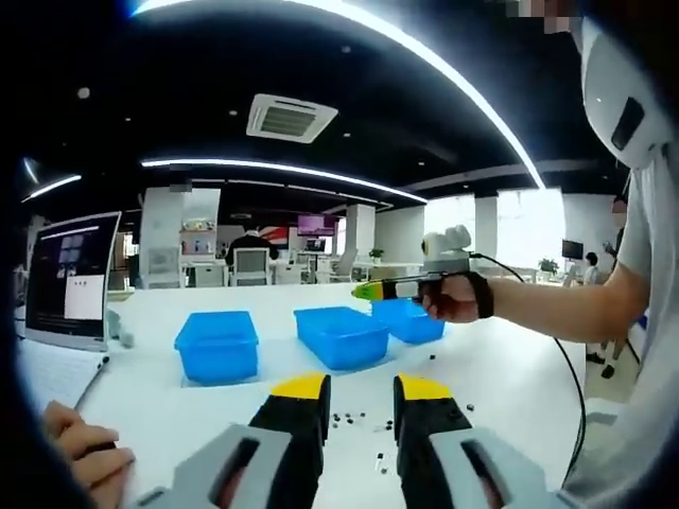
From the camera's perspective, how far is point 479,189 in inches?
166.10

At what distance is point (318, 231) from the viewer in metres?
3.404

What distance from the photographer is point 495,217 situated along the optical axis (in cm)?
410.9

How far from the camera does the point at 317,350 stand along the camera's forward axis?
345 mm

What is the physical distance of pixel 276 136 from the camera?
2.338 meters

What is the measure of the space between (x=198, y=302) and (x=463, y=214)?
527.4cm

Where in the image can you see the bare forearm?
(557,309)

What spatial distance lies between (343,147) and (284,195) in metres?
2.265

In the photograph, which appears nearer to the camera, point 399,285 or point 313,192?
point 399,285

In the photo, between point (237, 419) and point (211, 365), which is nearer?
point (237, 419)

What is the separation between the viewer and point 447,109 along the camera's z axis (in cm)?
188.8

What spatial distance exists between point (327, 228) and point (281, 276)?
1.009 metres

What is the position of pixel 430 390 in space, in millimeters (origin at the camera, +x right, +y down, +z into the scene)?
(35, 53, 89)

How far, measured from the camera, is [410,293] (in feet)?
1.030

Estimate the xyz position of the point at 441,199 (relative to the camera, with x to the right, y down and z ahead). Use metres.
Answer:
(2.091, -1.819, 4.902)

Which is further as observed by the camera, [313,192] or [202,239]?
[313,192]

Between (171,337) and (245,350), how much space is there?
0.786 feet

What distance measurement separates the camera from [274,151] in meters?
2.967
